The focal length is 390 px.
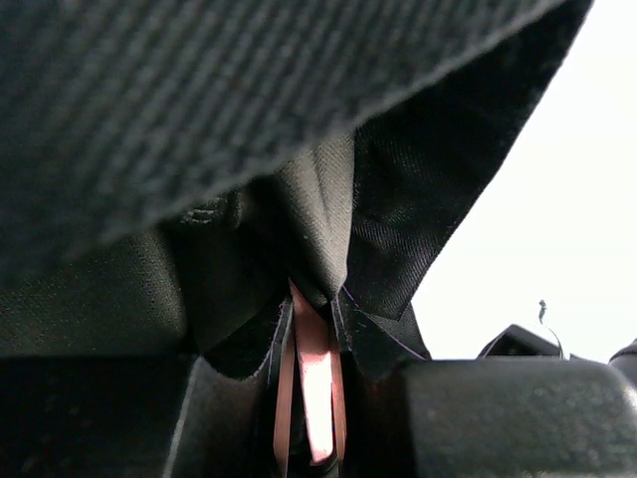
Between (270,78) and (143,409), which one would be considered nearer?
(143,409)

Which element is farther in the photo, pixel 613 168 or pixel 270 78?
pixel 613 168

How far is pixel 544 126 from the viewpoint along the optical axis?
1.980 ft

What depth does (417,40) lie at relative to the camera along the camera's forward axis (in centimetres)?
6.6

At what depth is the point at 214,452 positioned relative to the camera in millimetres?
41

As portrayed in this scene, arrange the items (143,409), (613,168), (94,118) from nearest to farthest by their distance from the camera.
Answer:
(143,409) < (94,118) < (613,168)

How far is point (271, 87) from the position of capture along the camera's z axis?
0.064 m

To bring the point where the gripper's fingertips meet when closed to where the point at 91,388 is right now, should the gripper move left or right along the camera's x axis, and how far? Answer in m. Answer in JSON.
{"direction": "left", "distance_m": 0.017}

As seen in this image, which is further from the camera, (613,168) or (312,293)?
(613,168)

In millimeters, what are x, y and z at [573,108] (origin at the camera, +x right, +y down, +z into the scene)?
(386, -205, 584)

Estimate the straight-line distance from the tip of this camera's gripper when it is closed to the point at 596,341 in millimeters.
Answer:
613

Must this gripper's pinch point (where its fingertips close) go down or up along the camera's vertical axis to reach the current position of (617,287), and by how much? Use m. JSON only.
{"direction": "down", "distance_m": 0.047}

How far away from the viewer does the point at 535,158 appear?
0.611 m

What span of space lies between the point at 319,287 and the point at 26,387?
0.304 feet

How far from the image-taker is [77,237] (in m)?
0.062

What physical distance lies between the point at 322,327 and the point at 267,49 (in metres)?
0.090

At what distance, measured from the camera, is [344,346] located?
87 millimetres

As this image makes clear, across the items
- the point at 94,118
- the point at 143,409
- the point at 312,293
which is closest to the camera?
the point at 143,409

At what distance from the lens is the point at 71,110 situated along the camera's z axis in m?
0.061

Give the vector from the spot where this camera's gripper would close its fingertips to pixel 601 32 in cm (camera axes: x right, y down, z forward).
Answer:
(41.2, -32.6, 41.1)

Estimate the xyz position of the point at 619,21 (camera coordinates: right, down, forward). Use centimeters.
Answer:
(42.8, -31.6, 55.0)

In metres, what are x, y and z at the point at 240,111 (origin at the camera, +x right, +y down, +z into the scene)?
(-0.013, -0.021, 0.063)

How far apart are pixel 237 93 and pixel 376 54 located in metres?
0.025

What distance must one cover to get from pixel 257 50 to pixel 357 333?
6.5 centimetres

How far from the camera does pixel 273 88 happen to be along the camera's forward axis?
6.4cm

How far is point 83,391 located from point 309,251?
79 millimetres
